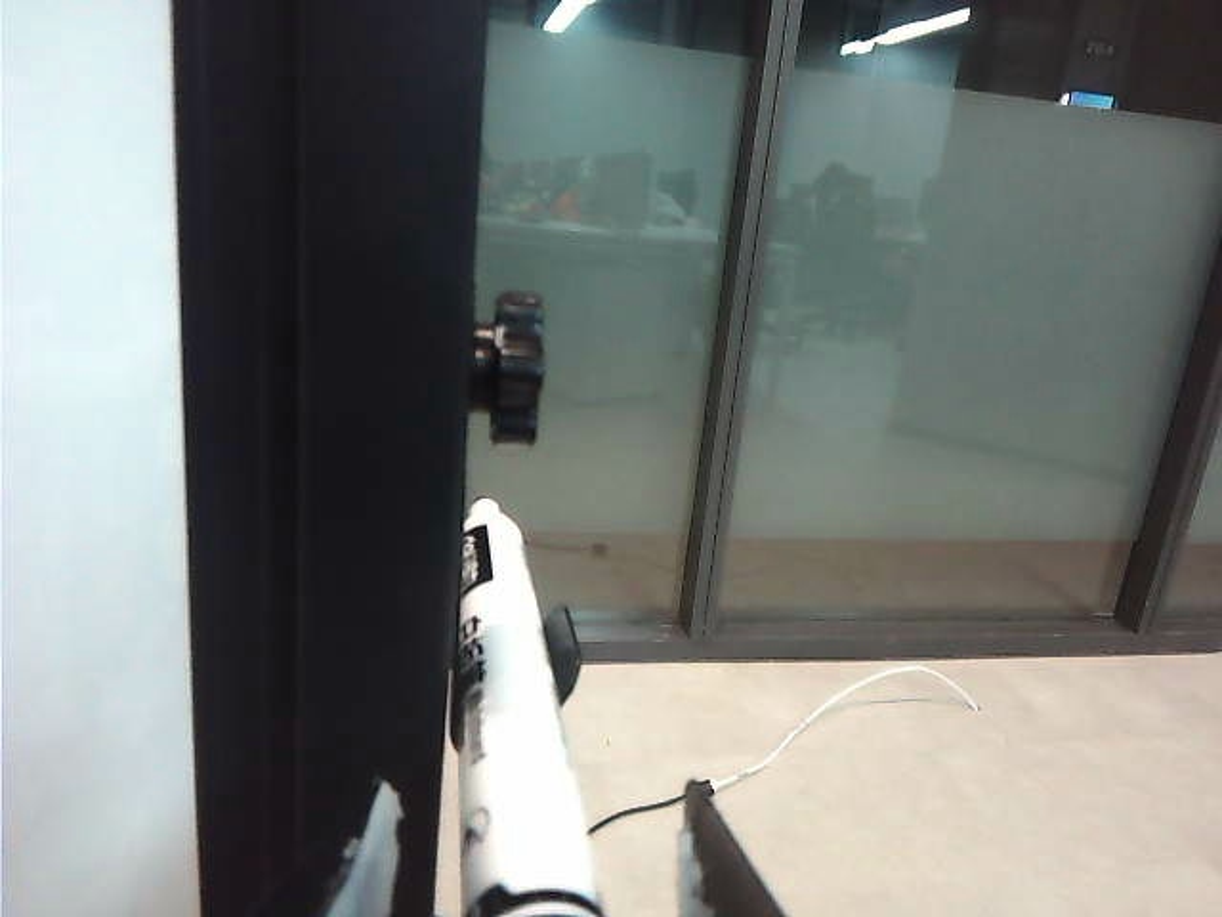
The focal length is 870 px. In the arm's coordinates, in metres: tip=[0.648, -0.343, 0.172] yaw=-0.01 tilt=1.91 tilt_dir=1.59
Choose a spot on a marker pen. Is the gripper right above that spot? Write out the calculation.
Marker pen: pixel (510, 765)
Spot straight below the gripper: (537, 831)
Offset right in the picture ~ -0.004 m
Offset up in the picture ~ 0.011 m
Picture right, in the arm's axes = (cos(yaw), sin(yaw)) = (cos(-0.01), sin(-0.01)) = (1.000, -0.010)
Picture up, in the arm's axes = (-sin(yaw), cos(yaw)) = (0.010, 1.000)
Move = offset right * picture right + offset up * picture up = -0.004 * (1.000, -0.010) + 0.011 * (0.010, 1.000) = (-0.004, 0.011) m
Goal = tip + move = (0.648, -0.343) + (-0.004, 0.011) = (0.644, -0.332) m
Length of the move = sqrt((-0.004)**2 + 0.011**2) = 0.012 m
Lined up (within 0.02 m)? 0.012 < 0.02, so yes
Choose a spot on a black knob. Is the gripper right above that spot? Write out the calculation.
Black knob: pixel (510, 362)
Spot straight below the gripper: (537, 831)
Offset right in the picture ~ -0.010 m
Offset up in the picture ~ 0.031 m
Picture right, in the arm's axes = (cos(yaw), sin(yaw)) = (cos(-0.01), sin(-0.01)) = (1.000, -0.010)
Picture up, in the arm's axes = (-sin(yaw), cos(yaw)) = (0.010, 1.000)
Move = offset right * picture right + offset up * picture up = -0.010 * (1.000, -0.010) + 0.031 * (0.010, 1.000) = (-0.010, 0.031) m
Goal = tip + move = (0.648, -0.343) + (-0.010, 0.031) = (0.638, -0.312) m
Length of the move = sqrt((-0.010)**2 + 0.031**2) = 0.033 m
Lined up (within 0.02 m)? 0.033 >= 0.02, so no
